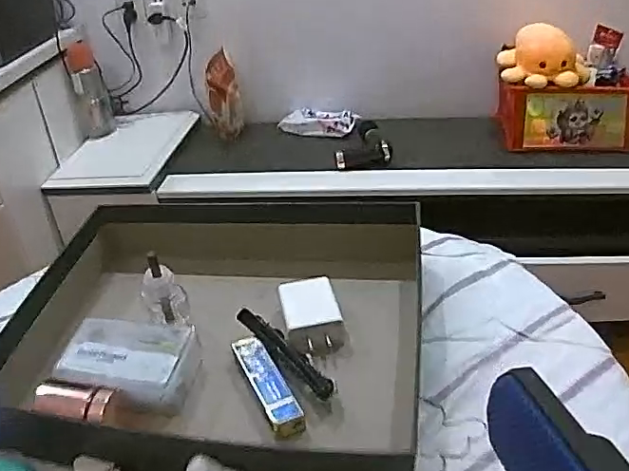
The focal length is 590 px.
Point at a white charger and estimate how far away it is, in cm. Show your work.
Position in the image: (310, 309)
Opposite edges: (283, 321), (341, 311)
Size in pixels = √((341 − 283)² + (321 − 311)²) = 59 px
Physical size ≈ 4.1 cm
Distance from the camera = focal length × physical size / size in pixels = 590 × 4.1 / 59 = 41.0 cm
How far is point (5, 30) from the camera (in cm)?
130.7
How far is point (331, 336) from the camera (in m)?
0.394
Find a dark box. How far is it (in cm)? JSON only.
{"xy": [231, 257], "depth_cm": 50.5}
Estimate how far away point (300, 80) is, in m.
1.494
